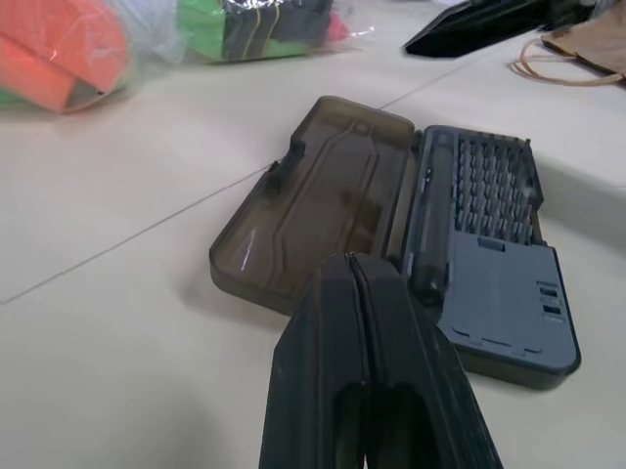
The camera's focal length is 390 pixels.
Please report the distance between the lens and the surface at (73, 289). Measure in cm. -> 19.1 centimeters
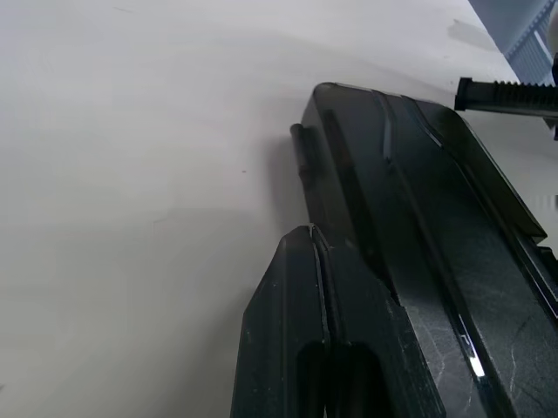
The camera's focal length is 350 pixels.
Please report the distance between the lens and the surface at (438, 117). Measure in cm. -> 15.1 centimeters
